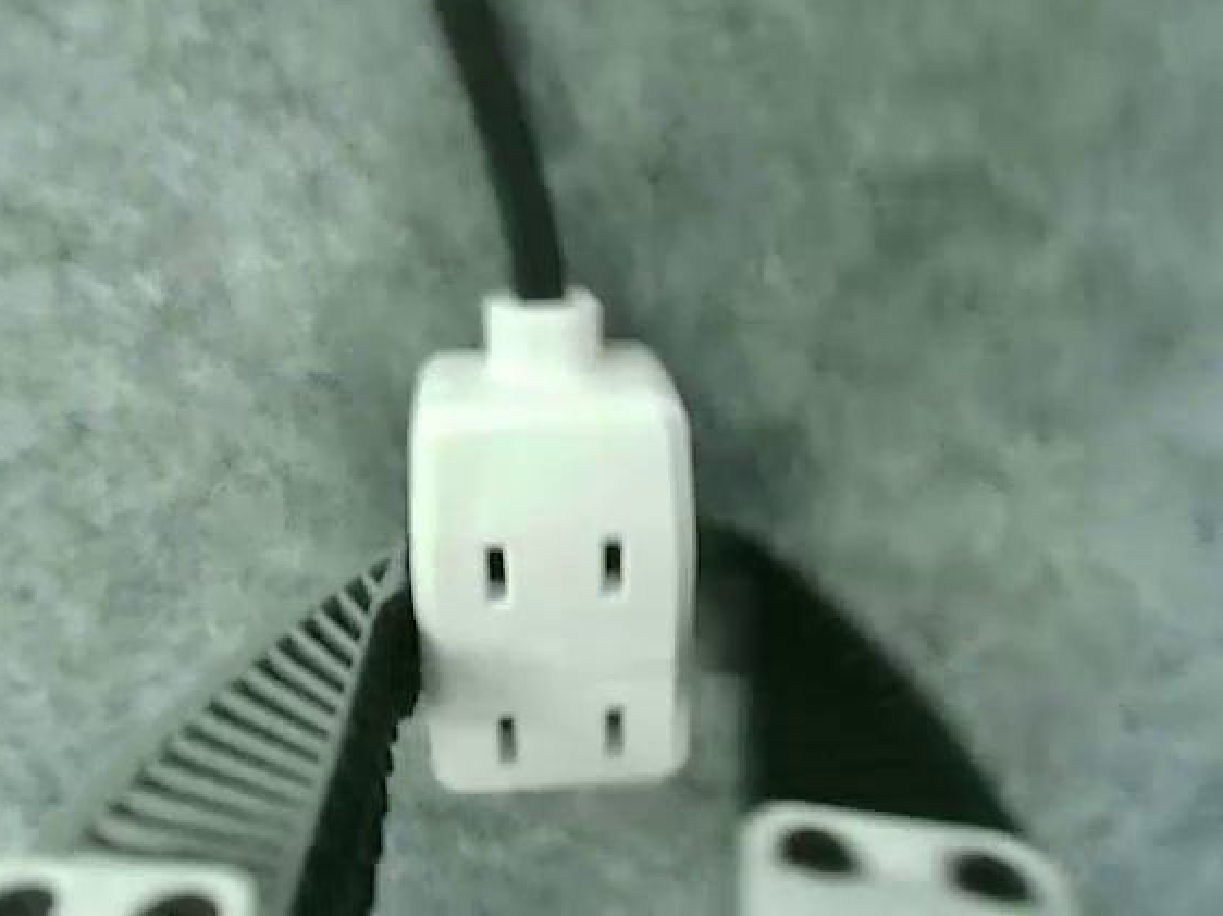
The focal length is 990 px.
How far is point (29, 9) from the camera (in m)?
0.097
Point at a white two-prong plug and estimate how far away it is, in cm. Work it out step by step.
Location: (553, 512)
Edge pixels: (412, 546), (692, 533)
Size in the image = sqrt((692 - 412)**2 + (546 - 533)**2) = 280 px
Real size ~ 2.8 cm
Depth = focal length * real size / size in the image = 990 * 2.8 / 280 = 9.9 cm
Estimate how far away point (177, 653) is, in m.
0.135
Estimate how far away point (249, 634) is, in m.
0.134
